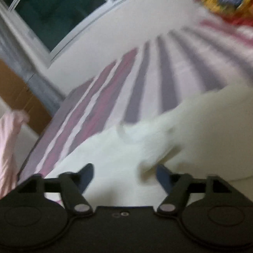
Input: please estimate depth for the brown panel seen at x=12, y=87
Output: 137.8 cm
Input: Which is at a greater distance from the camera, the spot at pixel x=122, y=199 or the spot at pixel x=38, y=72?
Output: the spot at pixel x=38, y=72
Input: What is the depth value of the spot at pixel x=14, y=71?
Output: 106.3 cm
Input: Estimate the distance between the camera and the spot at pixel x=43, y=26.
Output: 97.7 cm
